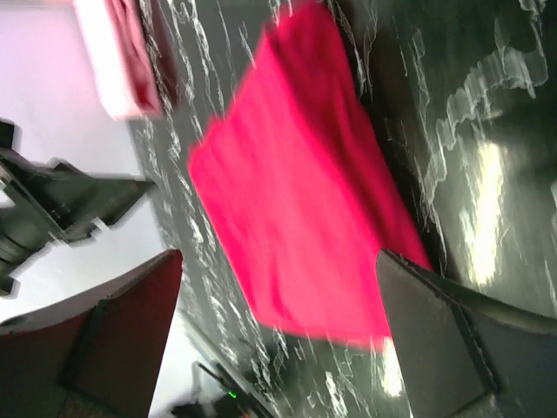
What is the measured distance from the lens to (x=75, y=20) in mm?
620

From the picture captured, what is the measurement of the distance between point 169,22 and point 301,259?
0.314m

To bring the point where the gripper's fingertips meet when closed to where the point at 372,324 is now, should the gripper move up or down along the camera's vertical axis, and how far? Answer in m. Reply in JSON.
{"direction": "down", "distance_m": 0.058}

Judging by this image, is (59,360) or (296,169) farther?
(296,169)

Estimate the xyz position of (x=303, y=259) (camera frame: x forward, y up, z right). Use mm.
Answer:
(268, -37, 17)

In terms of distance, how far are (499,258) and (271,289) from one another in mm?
210

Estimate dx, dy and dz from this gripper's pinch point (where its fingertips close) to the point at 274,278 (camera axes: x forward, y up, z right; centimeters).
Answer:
(18.0, -4.4, -0.5)

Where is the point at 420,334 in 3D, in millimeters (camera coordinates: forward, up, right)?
(103, -37, 42)

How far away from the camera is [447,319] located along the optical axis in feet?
0.283

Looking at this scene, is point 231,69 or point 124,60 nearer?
point 231,69

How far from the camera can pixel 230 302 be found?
540mm

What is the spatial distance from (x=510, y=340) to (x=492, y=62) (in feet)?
0.457

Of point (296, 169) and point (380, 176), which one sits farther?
point (296, 169)

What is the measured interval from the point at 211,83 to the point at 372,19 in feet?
0.692

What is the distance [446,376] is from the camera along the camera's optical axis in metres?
0.087

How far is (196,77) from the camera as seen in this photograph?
0.379 meters

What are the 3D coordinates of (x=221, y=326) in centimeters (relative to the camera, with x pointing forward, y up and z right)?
(62.6, -21.0, -11.1)

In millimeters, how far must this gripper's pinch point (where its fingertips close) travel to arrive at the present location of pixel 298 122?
88

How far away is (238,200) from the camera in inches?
13.16

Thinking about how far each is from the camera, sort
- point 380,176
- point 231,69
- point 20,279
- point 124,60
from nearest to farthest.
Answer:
point 380,176
point 231,69
point 124,60
point 20,279

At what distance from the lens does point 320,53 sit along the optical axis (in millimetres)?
202

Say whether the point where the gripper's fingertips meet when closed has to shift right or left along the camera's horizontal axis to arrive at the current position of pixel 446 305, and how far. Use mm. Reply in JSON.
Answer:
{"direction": "right", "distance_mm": 44}

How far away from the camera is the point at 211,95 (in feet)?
1.198

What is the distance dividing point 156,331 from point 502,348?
103mm

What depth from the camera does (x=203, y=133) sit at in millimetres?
413

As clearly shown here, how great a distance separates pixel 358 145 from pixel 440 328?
0.425 ft

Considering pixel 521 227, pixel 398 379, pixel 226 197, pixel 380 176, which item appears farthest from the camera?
pixel 226 197
